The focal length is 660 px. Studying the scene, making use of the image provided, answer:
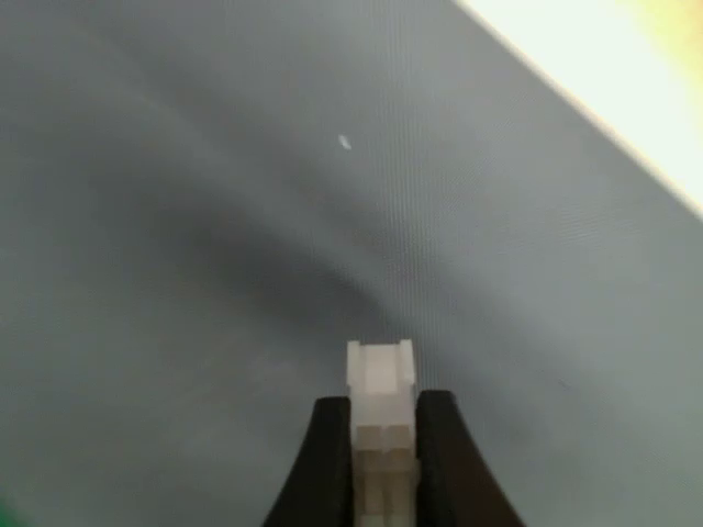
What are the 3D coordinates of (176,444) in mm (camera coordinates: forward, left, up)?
(169, 44, -46)

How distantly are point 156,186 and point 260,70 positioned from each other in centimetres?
3.4

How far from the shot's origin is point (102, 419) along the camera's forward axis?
167 mm

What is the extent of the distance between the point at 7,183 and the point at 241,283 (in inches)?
2.16

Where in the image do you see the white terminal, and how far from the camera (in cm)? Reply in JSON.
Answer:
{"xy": [381, 379], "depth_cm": 10.7}

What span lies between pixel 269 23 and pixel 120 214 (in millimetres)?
53

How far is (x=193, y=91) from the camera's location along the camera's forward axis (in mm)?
140

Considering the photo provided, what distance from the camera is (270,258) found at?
6.01 inches

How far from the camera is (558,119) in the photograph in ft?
0.46

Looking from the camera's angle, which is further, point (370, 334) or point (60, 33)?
point (370, 334)

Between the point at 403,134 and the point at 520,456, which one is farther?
the point at 520,456

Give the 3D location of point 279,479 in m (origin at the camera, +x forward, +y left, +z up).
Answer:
(0.173, 0.019, -0.056)

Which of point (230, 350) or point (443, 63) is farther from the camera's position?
point (230, 350)

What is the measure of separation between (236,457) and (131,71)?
0.10 meters

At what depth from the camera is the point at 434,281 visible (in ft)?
0.51

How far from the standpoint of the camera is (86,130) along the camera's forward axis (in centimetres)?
14.3

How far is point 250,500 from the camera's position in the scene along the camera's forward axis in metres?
0.17

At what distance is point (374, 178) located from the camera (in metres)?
0.15
